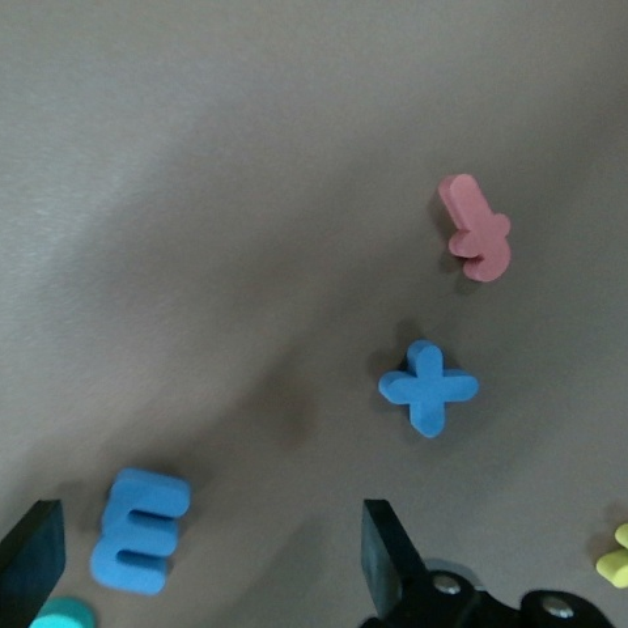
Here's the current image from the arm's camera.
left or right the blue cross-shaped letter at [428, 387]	Right.
